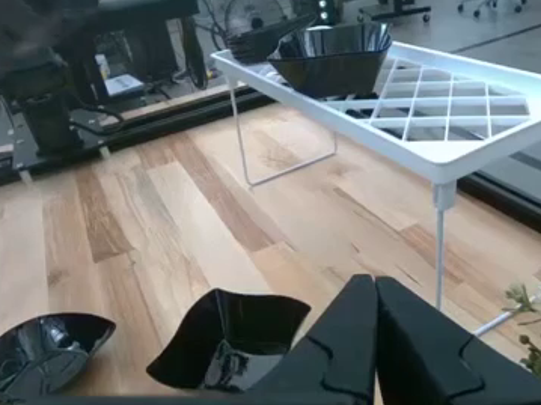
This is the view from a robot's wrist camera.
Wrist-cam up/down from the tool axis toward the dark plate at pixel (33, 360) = down
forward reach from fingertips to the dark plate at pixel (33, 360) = 19 cm
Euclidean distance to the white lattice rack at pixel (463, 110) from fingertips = 24 cm
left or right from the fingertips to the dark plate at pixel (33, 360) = left
